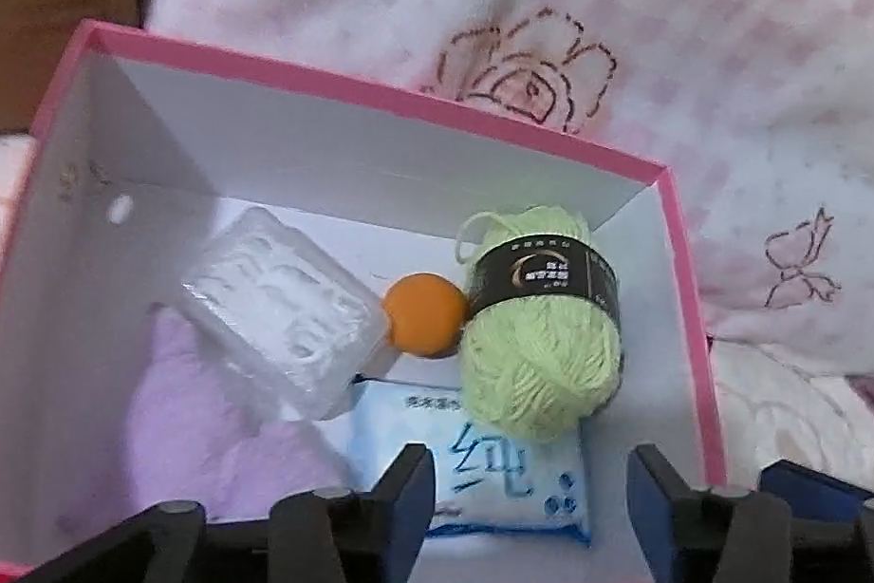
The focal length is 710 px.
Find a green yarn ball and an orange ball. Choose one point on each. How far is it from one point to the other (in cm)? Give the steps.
Green yarn ball: pixel (540, 328), depth ≈ 31.4 cm
Orange ball: pixel (426, 315), depth ≈ 34.5 cm
Difference across the image ≈ 5.5 cm
Depth difference = 34.5 − 31.4 = 3.1 cm
Total distance = √(difference across the image² + depth difference²) = √(5.5² + 3.1²) = 6.3 cm
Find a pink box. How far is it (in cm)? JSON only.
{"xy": [345, 90], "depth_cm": 28.7}
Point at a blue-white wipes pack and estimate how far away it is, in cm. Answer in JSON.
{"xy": [488, 479], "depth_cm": 33.3}
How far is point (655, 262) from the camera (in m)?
0.358
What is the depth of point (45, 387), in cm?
25.7
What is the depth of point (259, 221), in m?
0.326
